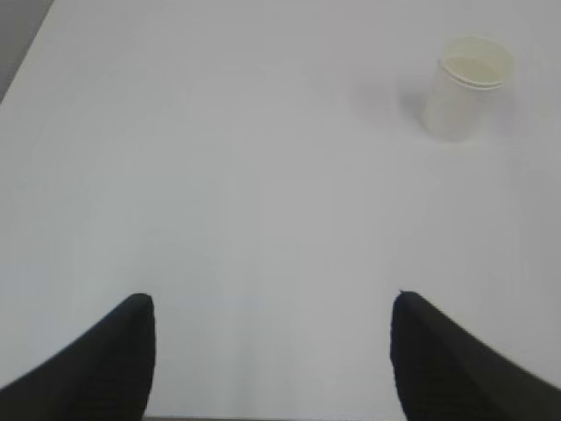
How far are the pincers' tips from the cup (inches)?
16.6 inches

